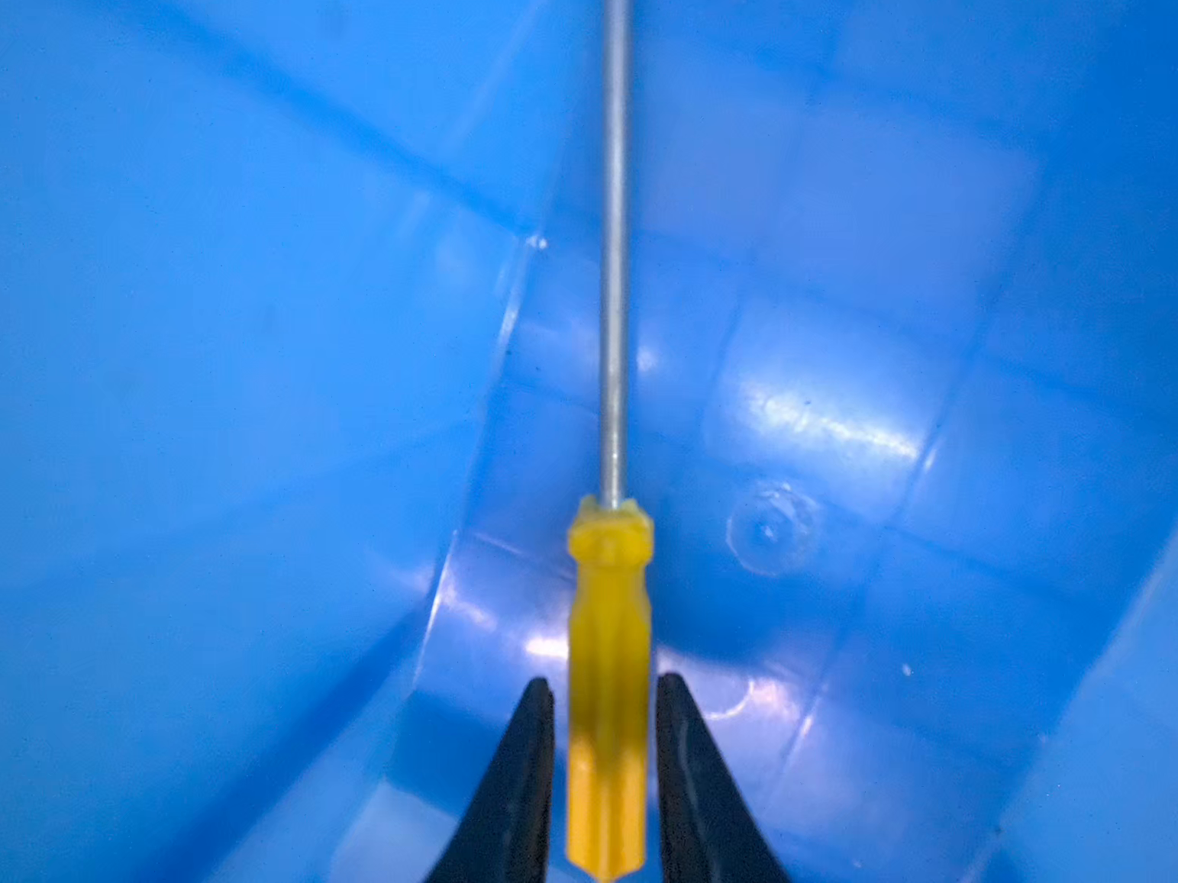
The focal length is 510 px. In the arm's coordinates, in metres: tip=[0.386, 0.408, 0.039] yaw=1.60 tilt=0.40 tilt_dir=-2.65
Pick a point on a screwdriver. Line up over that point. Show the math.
Screwdriver: pixel (618, 827)
Going straight down, the gripper lands at: (579, 703)
Offset right in the image ≈ 0.007 m
Offset up in the image ≈ -0.018 m
Image right, in the arm's axes = (cos(yaw), sin(yaw)) = (cos(1.60), sin(1.60)) = (-0.029, 1.000)
Image up, in the arm's axes = (-sin(yaw), cos(yaw)) = (-1.000, -0.029)
Move = offset right × image right + offset up × image up = 0.007 × (-0.029, 1.000) + (-0.018) × (-1.000, -0.029) = (0.018, 0.008) m
Target = tip + move = (0.386, 0.408) + (0.018, 0.008) = (0.404, 0.416) m
Distance to move = √(0.018² + 0.008²) = 0.01970 m
Lined up to begin with (within 0.02 m)? 0.01970 < 0.02, so yes
